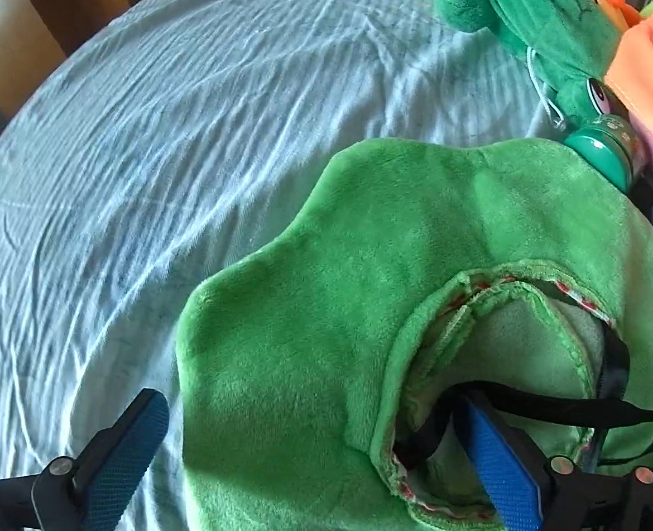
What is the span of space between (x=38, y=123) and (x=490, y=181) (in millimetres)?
333

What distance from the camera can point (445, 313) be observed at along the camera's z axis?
0.097 m

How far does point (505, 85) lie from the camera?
17.2cm

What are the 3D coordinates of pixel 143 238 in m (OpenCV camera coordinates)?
(-0.084, -0.014, 0.143)

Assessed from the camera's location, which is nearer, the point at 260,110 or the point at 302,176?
the point at 302,176

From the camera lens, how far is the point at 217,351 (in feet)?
0.298

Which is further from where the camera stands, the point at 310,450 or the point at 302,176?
the point at 302,176

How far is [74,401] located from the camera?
115 mm

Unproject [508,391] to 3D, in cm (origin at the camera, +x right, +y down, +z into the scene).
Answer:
(5.6, 3.7, 8.9)

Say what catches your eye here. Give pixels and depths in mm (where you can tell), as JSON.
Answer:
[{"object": "pale striped cloth", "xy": [123, 161], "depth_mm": 165}, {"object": "bright green plush hat", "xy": [318, 301], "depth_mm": 102}, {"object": "black strap", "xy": [569, 403], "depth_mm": 81}, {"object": "green frog plush", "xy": [531, 16]}]

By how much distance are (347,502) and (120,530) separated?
107 mm

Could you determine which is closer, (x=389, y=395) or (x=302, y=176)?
(x=389, y=395)

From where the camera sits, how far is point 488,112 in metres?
0.162

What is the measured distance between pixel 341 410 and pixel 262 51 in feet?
0.704

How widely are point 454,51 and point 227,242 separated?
185mm

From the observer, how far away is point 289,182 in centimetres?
14.6

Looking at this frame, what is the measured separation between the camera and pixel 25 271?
0.143 meters

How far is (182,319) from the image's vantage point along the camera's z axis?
96mm
